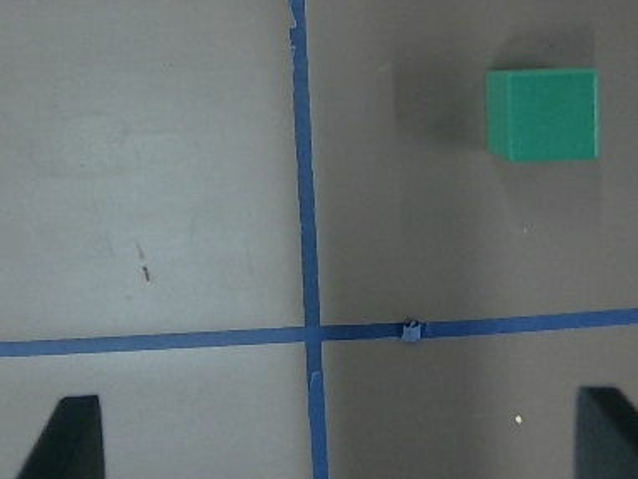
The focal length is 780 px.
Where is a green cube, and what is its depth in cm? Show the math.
Position in the image: (545, 116)
Endpoints: (486, 114), (596, 114)
Size in the image = 596 - 486 = 110 px
Physical size ~ 6.1 cm
Depth = focal length * physical size / size in the image = 780 * 6.1 / 110 = 43.3 cm
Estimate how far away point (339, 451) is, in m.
0.496
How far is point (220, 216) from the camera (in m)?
0.482
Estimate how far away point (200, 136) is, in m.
0.478
